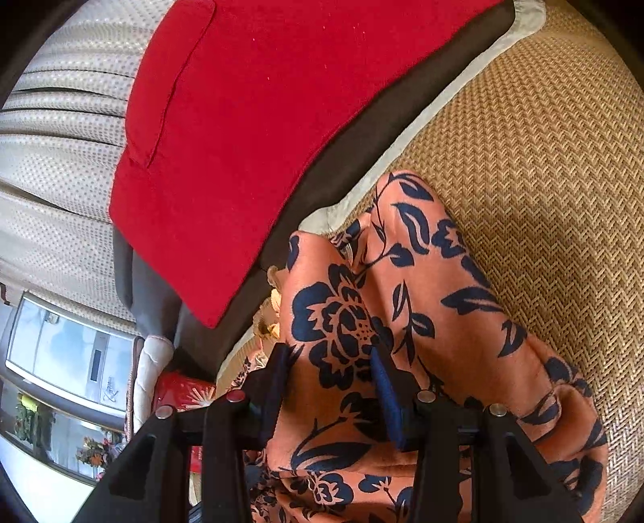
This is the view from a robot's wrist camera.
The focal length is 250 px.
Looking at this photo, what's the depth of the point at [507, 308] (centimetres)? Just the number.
10.2
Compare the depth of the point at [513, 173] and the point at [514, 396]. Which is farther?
point at [513, 173]
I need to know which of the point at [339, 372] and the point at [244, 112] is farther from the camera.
point at [244, 112]
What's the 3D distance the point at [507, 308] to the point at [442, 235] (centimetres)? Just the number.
5.2
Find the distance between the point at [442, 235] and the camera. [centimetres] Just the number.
12.1
